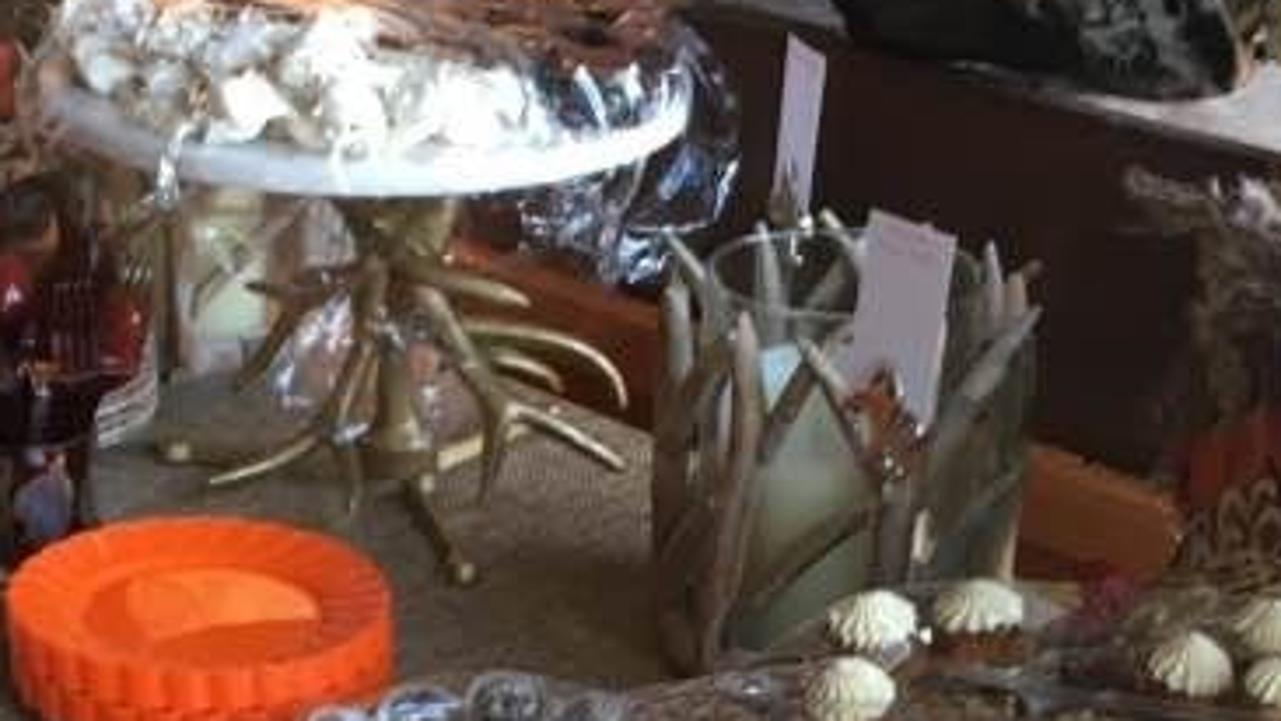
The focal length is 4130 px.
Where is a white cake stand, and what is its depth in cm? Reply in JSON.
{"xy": [393, 292], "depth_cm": 185.2}
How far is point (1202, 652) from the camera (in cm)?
141.1
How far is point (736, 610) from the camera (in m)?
1.662
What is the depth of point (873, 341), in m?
1.631
